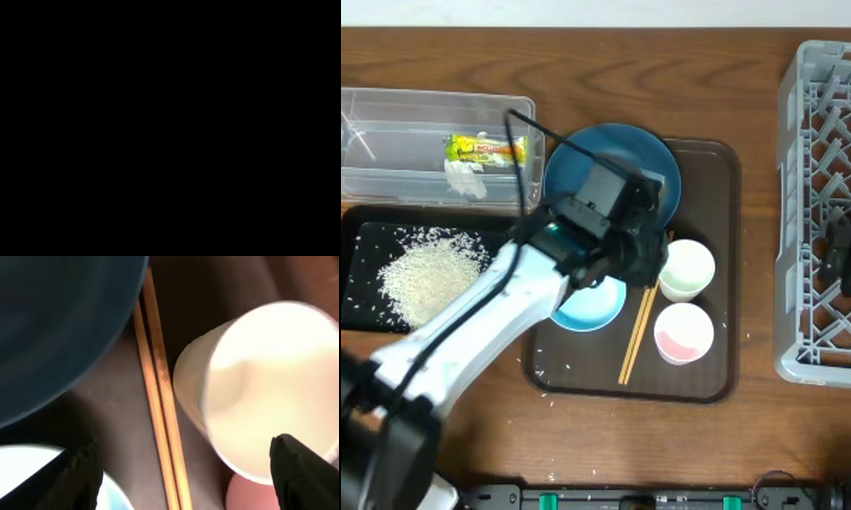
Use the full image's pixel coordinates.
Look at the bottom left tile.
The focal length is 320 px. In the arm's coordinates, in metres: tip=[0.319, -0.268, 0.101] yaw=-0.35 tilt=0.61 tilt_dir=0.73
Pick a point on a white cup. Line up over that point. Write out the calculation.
White cup: pixel (279, 384)
Where the gripper would land: (128, 405)
Gap right in the image ≈ 0.079 m
Gap up in the image ≈ 0.016 m
Image right, in the arm's axes = (cos(yaw), sin(yaw)) = (cos(-0.35), sin(-0.35)) = (0.939, -0.343)
Image up, in the arm's axes = (-sin(yaw), cos(yaw)) = (0.343, 0.939)
Move = gap right * image right + gap up * image up = 0.079 * (0.939, -0.343) + 0.016 * (0.343, 0.939) = (0.080, -0.012) m
New position = tip + move = (0.319, -0.268) + (0.080, -0.012) = (0.399, -0.280) m
Distance to move = sqrt(0.080^2 + (-0.012)^2) = 0.081 m
Lined up before the move (within 0.02 m)? 0.081 >= 0.02, so no
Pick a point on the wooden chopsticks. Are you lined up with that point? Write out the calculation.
Wooden chopsticks: pixel (162, 389)
Where the gripper would land: (128, 405)
Gap right in the image ≈ 0.021 m
Gap up in the image ≈ 0.011 m
Image right, in the arm's axes = (cos(yaw), sin(yaw)) = (cos(-0.35), sin(-0.35)) = (0.939, -0.343)
Image up, in the arm's axes = (-sin(yaw), cos(yaw)) = (0.343, 0.939)
Move = gap right * image right + gap up * image up = 0.021 * (0.939, -0.343) + 0.011 * (0.343, 0.939) = (0.023, 0.003) m
New position = tip + move = (0.319, -0.268) + (0.023, 0.003) = (0.342, -0.265) m
Distance to move = sqrt(0.023^2 + 0.003^2) = 0.023 m
Lined up (within 0.02 m)? 0.023 >= 0.02, so no
